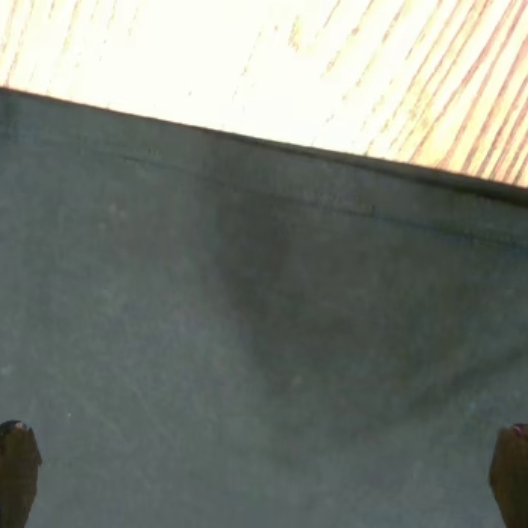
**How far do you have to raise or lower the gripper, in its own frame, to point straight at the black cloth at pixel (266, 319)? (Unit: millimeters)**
33 mm down.

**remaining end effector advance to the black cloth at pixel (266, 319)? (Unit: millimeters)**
107 mm.

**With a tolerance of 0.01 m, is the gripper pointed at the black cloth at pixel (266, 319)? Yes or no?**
No.

